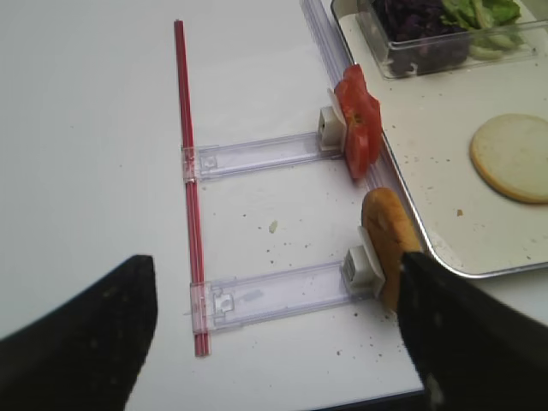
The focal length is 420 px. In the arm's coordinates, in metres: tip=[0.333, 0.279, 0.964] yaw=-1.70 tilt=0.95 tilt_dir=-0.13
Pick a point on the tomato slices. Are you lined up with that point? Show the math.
Tomato slices: at (358, 129)
Spot straight below the gripper: (275, 388)
Error right in the image ≈ 0.071 m
Error up in the image ≈ 0.190 m
Image right, in the arm's axes = (cos(yaw), sin(yaw)) = (cos(-1.70), sin(-1.70)) = (-0.129, -0.992)
Image up, in the arm's axes = (-sin(yaw), cos(yaw)) = (0.992, -0.129)
Move = error right × image right + error up × image up = 0.071 × (-0.129, -0.992) + 0.190 × (0.992, -0.129) = (0.179, -0.095) m
New position = tip + move = (0.333, 0.279) + (0.179, -0.095) = (0.512, 0.184) m
Distance to move = √(0.179² + (-0.095)²) = 0.203 m
Lined up (within 0.02 m)? 0.203 ≥ 0.02, so no
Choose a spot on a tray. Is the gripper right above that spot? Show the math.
Tray: at (444, 256)
Spot straight below the gripper: (275, 388)
Error right in the image ≈ 0.139 m
Error up in the image ≈ 0.096 m
Image right, in the arm's axes = (cos(yaw), sin(yaw)) = (cos(-1.70), sin(-1.70)) = (-0.129, -0.992)
Image up, in the arm's axes = (-sin(yaw), cos(yaw)) = (0.992, -0.129)
Move = error right × image right + error up × image up = 0.139 × (-0.129, -0.992) + 0.096 × (0.992, -0.129) = (0.077, -0.150) m
New position = tip + move = (0.333, 0.279) + (0.077, -0.150) = (0.410, 0.129) m
Distance to move = √(0.077² + (-0.150)²) = 0.169 m
Lined up (within 0.02 m)? 0.169 ≥ 0.02, so no
